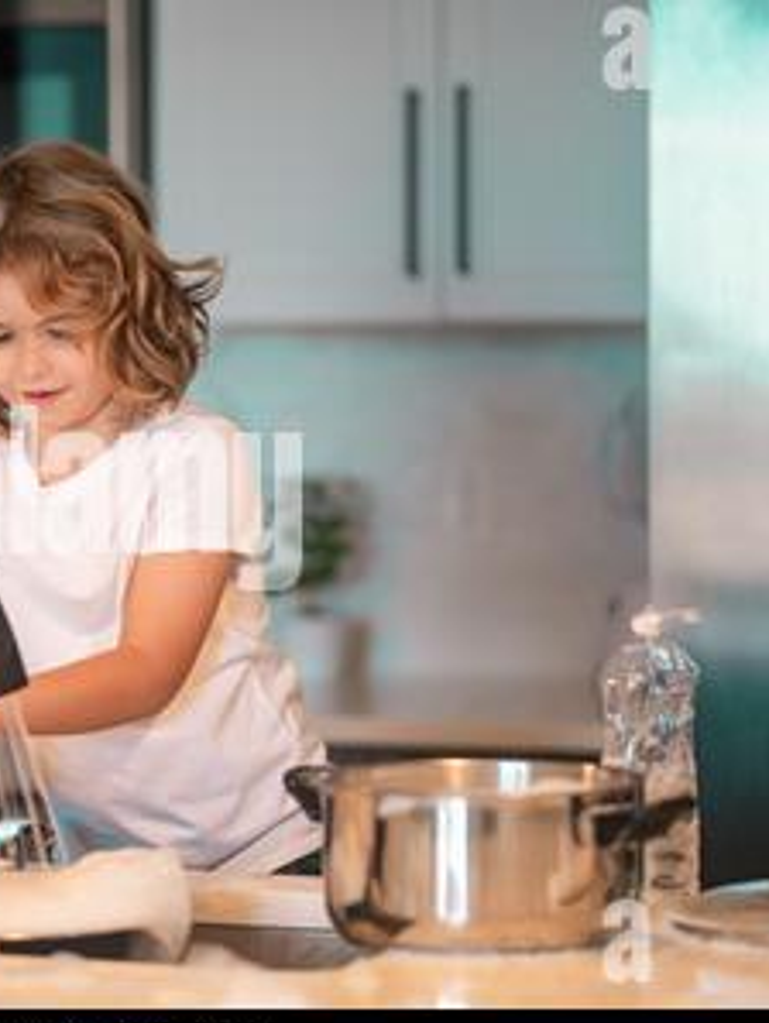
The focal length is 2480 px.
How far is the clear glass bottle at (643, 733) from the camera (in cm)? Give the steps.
Edge pixels: (649, 605), (649, 897)
Actual size ≈ 21.2 cm
Size in pixels = 897 - 605 = 292 px
Distance from the camera = focal length · actual size / size in pixels = 2480 · 21.2 / 292 = 180.1 cm
